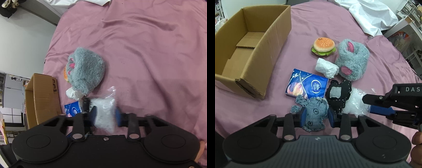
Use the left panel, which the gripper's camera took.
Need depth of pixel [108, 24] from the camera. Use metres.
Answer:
~0.226 metres
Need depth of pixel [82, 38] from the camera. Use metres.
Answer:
~0.279 metres
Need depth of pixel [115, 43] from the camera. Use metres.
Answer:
~0.204 metres
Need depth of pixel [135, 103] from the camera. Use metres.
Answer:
~0.163 metres
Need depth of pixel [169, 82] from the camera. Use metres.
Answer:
~0.127 metres
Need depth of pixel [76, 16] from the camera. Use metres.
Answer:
~0.335 metres
